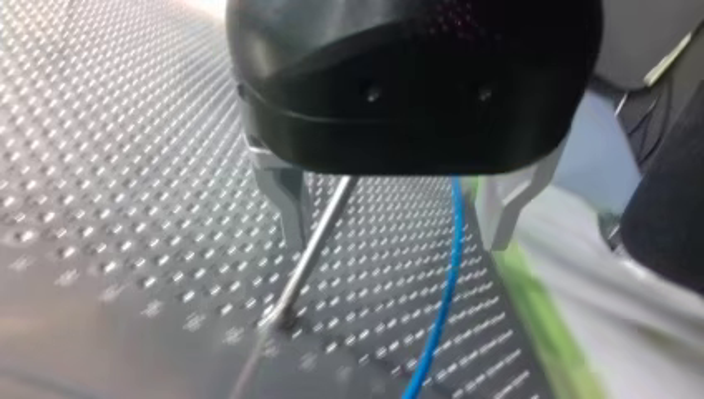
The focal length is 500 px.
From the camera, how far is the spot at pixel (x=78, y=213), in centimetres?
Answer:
The spot at pixel (x=78, y=213) sits about 27.2 centimetres away.
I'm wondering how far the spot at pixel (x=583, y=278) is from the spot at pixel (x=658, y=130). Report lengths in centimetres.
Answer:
Roughly 79.0 centimetres in a straight line.
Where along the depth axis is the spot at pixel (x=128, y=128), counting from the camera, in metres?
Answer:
Estimated at 0.377 metres.
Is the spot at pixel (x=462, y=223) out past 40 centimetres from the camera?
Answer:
Yes.
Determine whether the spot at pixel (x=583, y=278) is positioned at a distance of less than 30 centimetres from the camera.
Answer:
No.
